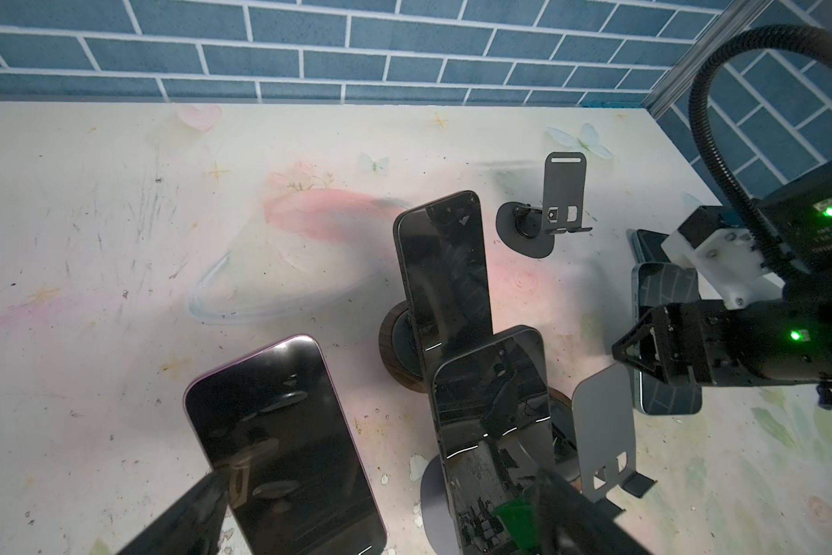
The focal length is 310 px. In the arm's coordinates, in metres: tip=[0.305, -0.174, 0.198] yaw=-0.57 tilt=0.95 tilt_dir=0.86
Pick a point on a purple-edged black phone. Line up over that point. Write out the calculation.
Purple-edged black phone: pixel (282, 447)
Spot straight below the gripper: (341, 481)
Error right in the image ≈ -0.034 m
Error up in the image ≈ 0.016 m
Image right, in the arm's axes = (cos(yaw), sin(yaw)) = (cos(-0.57), sin(-0.57)) = (0.842, -0.540)
Image up, in the arm's axes = (-sin(yaw), cos(yaw)) = (0.540, 0.842)
Move = error right × image right + error up × image up = -0.034 × (0.842, -0.540) + 0.016 × (0.540, 0.842) = (-0.020, 0.032) m
New position = tip + move = (0.305, -0.174) + (-0.020, 0.032) = (0.285, -0.142) m
Distance to move = √((-0.020)² + 0.032²) = 0.038 m
Lined up already (within 0.02 m)? 0.038 ≥ 0.02, so no
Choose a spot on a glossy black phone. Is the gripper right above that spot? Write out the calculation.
Glossy black phone: pixel (492, 433)
Spot straight below the gripper: (341, 481)
Error right in the image ≈ 0.079 m
Error up in the image ≈ 0.021 m
Image right, in the arm's axes = (cos(yaw), sin(yaw)) = (cos(-0.57), sin(-0.57)) = (0.842, -0.540)
Image up, in the arm's axes = (-sin(yaw), cos(yaw)) = (0.540, 0.842)
Move = error right × image right + error up × image up = 0.079 × (0.842, -0.540) + 0.021 × (0.540, 0.842) = (0.078, -0.025) m
New position = tip + move = (0.305, -0.174) + (0.078, -0.025) = (0.383, -0.199) m
Distance to move = √(0.078² + (-0.025)²) = 0.082 m
Lined up (within 0.02 m)? 0.082 ≥ 0.02, so no
